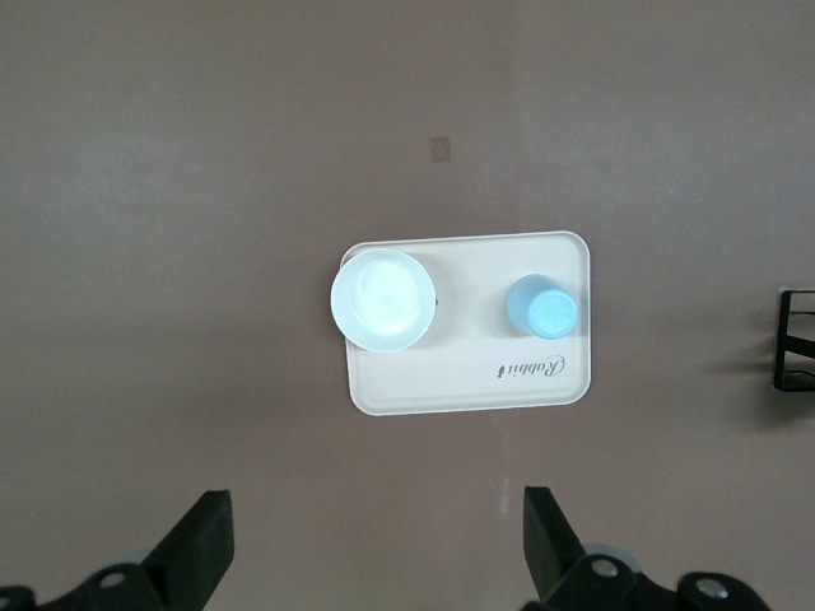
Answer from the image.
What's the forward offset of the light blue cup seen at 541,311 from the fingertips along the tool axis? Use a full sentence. The light blue cup seen at 541,311 lies ahead of the gripper tips, along the gripper axis, by 0.366 m.
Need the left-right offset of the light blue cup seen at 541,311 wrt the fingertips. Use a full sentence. The side offset from the fingertips to the light blue cup seen at 541,311 works out to 0.149 m to the right.
